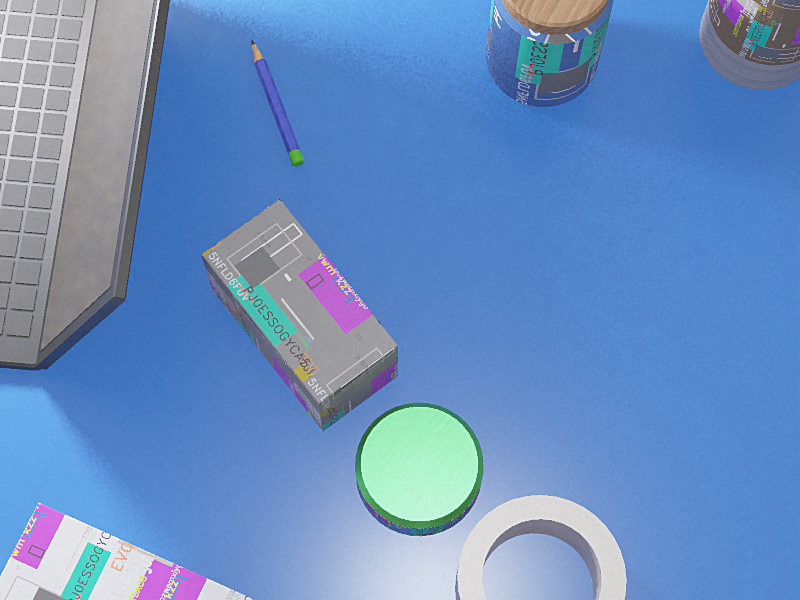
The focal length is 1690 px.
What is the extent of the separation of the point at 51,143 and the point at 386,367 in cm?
29.9

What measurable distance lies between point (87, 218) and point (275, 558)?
0.257 m

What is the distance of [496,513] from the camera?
108.5 cm

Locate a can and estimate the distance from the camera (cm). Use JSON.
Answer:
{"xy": [419, 469], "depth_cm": 110.8}

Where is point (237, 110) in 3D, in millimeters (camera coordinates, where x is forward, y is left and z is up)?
(1229, 118, 138)

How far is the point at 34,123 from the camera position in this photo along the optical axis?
1211 mm

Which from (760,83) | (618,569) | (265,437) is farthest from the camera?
(760,83)

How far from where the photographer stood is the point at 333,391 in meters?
1.085

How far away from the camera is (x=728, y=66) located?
1.221 metres

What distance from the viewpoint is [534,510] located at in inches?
42.75

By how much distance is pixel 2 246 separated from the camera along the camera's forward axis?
3.874ft

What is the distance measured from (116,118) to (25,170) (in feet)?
0.464

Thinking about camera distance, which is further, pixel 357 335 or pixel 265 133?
pixel 265 133

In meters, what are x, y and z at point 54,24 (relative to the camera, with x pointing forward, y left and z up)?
(1.237, 0.253, 0.202)

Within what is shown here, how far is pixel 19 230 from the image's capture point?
1185mm

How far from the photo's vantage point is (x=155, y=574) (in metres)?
1.059

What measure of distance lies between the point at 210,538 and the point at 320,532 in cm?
7.4

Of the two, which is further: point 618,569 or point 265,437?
point 265,437
